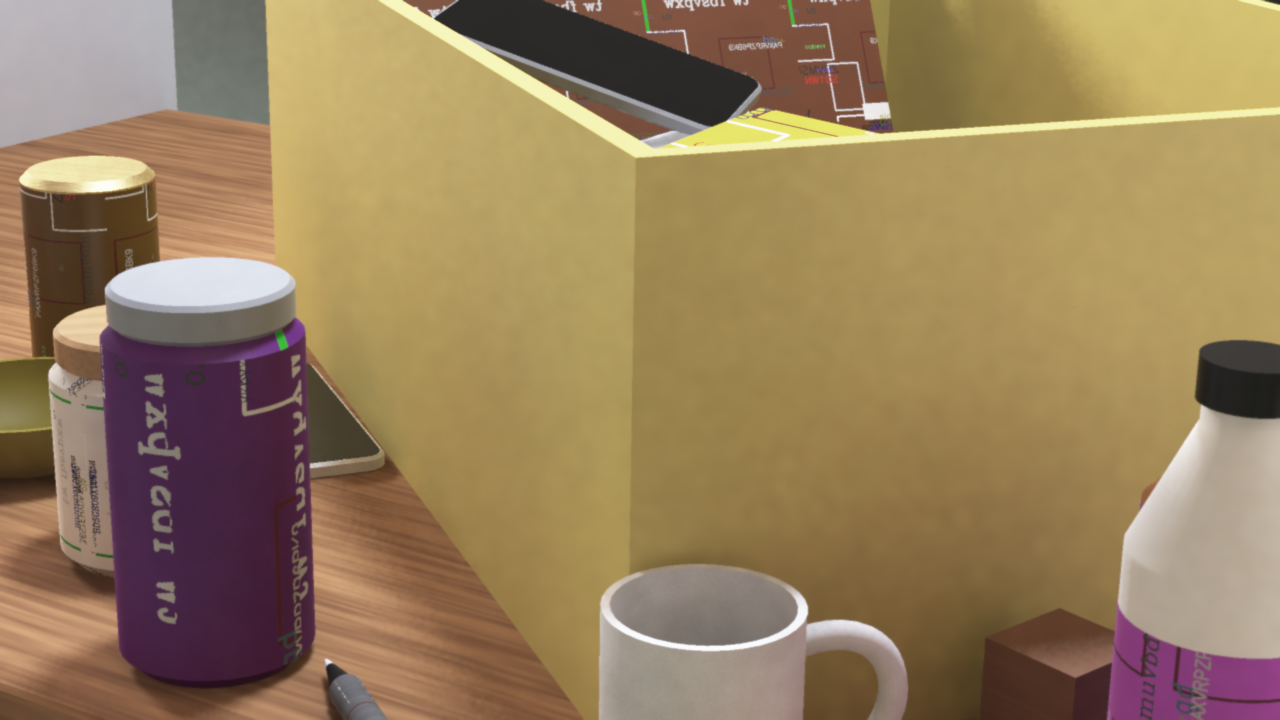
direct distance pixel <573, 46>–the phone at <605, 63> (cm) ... 2.0
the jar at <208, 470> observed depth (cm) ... 78.7
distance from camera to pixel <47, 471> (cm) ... 100.7
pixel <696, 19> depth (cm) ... 122.7
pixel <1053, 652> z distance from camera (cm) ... 75.4
